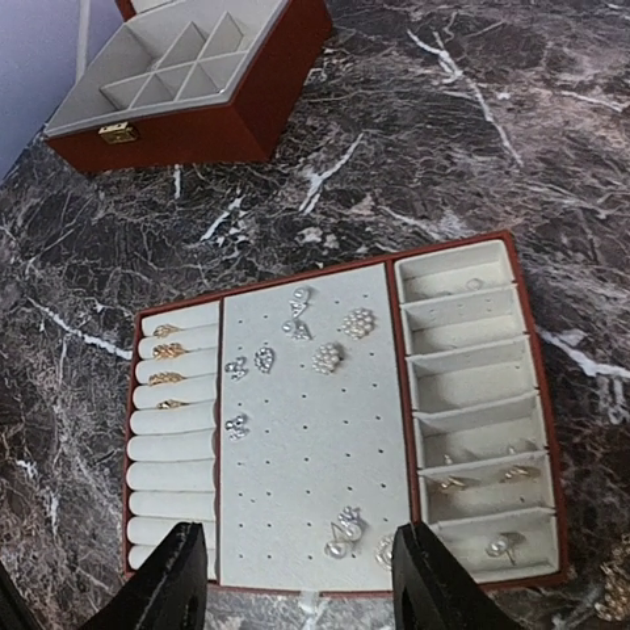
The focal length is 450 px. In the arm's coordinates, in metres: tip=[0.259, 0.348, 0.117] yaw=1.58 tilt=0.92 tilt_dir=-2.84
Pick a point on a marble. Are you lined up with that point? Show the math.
Marble: at (565, 124)
Where the gripper would land, going straight down: (376, 525)
Gap right in the picture ≈ 0.135 m
Gap up in the picture ≈ 0.210 m
Picture right, in the arm's axes = (cos(yaw), sin(yaw)) = (cos(1.58), sin(1.58)) = (-0.009, 1.000)
Picture up, in the arm's axes = (-sin(yaw), cos(yaw)) = (-1.000, -0.009)
Move = gap right * picture right + gap up * picture up = 0.135 * (-0.009, 1.000) + 0.210 * (-1.000, -0.009) = (-0.211, 0.133) m
Target = tip + move = (0.259, 0.348) + (-0.211, 0.133) = (0.048, 0.481) m
Distance to move = sqrt((-0.211)^2 + 0.133^2) = 0.249 m
Lined up (within 0.02 m)? 0.249 >= 0.02, so no
